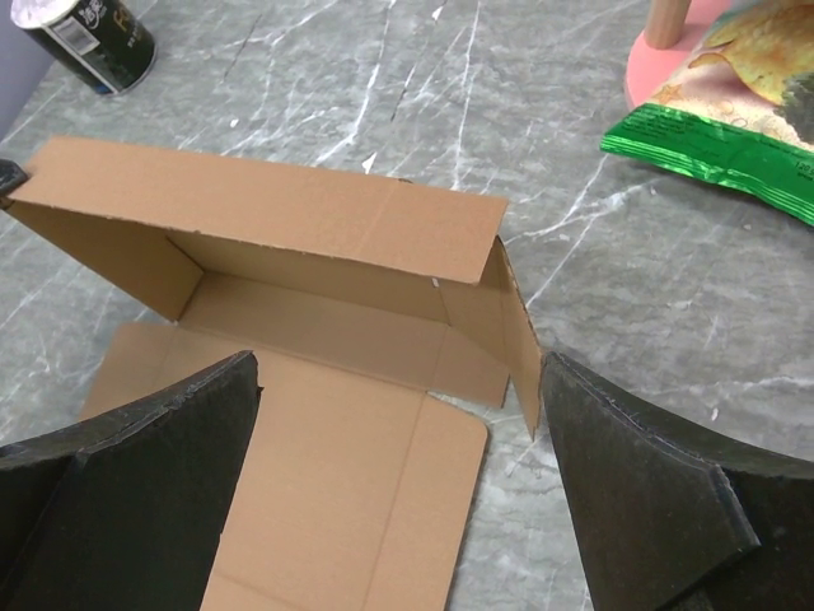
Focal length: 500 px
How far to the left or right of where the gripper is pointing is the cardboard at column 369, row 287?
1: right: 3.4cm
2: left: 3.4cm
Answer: 2
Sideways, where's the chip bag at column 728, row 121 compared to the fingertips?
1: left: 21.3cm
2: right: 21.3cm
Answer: 2
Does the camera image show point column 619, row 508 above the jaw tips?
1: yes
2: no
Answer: 2
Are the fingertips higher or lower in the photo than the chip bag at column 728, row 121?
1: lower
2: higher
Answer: 1
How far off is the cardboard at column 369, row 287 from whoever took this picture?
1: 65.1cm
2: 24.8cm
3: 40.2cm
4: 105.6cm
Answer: 3
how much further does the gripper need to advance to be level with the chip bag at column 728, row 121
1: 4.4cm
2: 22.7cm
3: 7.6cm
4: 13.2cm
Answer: 2
